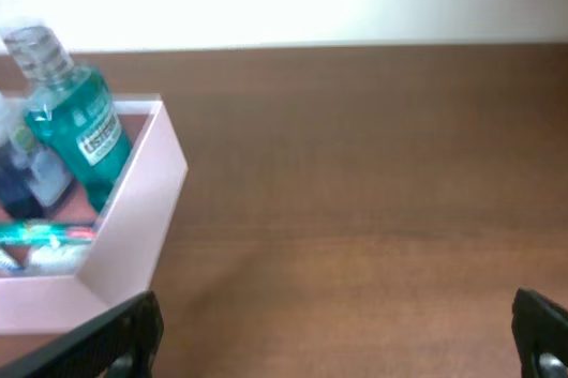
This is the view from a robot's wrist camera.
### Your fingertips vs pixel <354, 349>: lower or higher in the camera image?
higher

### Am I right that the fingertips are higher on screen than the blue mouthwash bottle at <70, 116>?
no

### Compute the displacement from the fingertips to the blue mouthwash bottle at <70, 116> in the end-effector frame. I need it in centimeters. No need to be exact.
left 21 cm, then up 1 cm, then forward 20 cm

